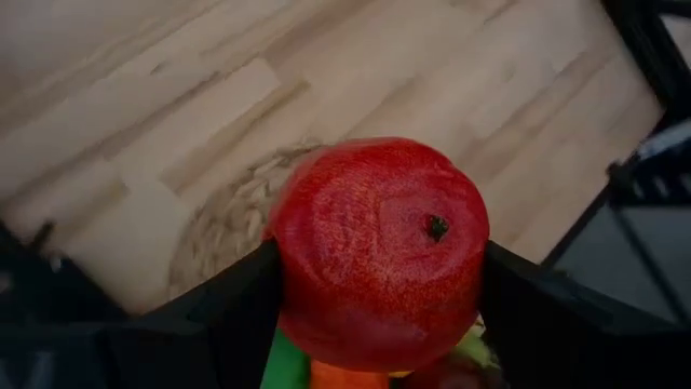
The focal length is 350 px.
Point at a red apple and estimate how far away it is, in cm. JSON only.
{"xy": [376, 251], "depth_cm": 8.9}
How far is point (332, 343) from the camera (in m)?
0.10
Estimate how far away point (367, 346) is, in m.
0.09
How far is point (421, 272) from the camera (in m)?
0.09
